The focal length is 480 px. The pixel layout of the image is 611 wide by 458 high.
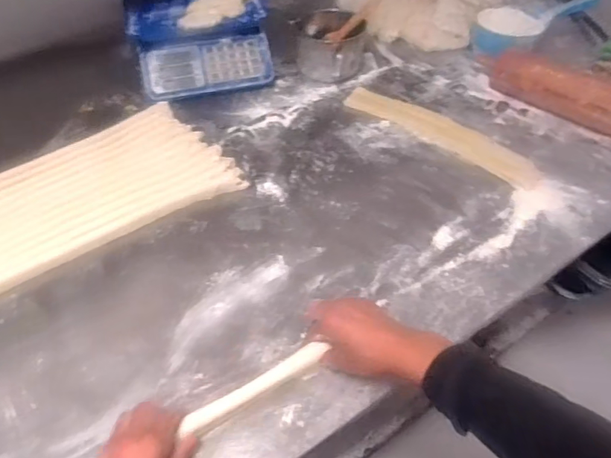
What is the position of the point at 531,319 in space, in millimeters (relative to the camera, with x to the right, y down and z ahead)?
(476, 194, 1107)

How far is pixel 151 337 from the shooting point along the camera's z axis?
0.611 m

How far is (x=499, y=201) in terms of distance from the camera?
2.674 ft

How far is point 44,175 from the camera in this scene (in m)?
0.767

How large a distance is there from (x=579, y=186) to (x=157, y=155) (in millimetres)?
706

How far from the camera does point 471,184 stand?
0.845 m

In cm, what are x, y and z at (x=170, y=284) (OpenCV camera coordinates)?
(-19.5, 7.9, 66.4)

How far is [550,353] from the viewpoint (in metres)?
1.754

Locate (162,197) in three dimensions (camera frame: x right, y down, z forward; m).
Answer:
(-0.238, -0.053, 0.764)

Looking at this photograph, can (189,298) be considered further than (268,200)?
No

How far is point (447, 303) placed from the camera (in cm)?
67.4

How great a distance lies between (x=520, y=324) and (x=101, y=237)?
0.884 metres

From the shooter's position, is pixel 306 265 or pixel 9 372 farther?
pixel 306 265

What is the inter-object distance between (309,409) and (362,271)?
22.0 cm

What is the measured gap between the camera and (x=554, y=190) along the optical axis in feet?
2.759

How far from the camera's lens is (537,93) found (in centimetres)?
96.3

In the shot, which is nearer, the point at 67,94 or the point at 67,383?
the point at 67,383

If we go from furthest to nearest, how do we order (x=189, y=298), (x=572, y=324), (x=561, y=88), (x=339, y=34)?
(x=572, y=324) > (x=339, y=34) > (x=561, y=88) > (x=189, y=298)

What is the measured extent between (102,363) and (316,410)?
0.903 ft

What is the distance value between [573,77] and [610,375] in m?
1.182

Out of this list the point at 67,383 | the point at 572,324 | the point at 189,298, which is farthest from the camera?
the point at 572,324

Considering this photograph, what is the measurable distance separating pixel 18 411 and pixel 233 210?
0.413 meters

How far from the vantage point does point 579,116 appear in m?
0.929
